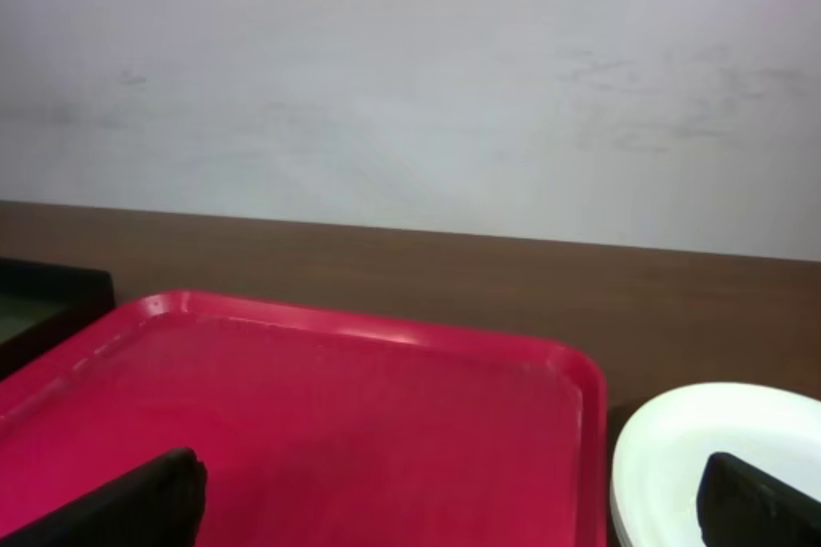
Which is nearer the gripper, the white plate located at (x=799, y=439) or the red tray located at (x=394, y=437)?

The red tray

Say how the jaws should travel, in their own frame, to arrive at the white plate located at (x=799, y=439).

Right: 8.4 inches; down: 5.7 inches; forward: 7.0 inches

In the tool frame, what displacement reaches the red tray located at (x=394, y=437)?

Left: 1.4 inches; down: 6.2 inches; forward: 7.6 inches

